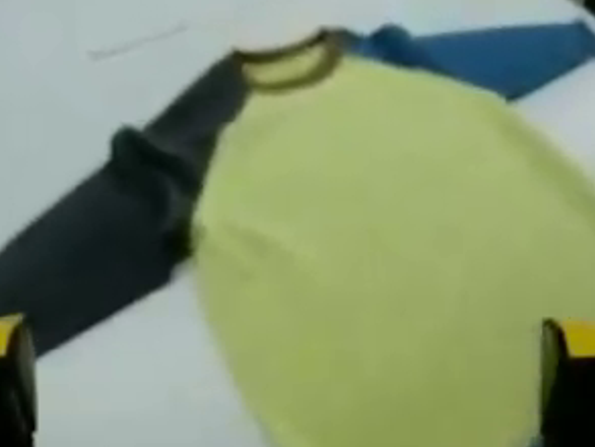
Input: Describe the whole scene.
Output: A long-sleeved top with a yellow-green body, one dark grey sleeve and one blue sleeve lies on a white surface. The sleeves stretch out to either side, with some bunched fabric along them. Black and yellow gripper tips show at the lower left and right edges of the slightly blurry picture.
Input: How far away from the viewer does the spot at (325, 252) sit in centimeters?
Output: 31.8 centimetres
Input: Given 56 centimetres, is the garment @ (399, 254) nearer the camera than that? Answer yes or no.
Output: Yes
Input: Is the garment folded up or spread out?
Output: Spread out flat
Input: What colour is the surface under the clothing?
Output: White
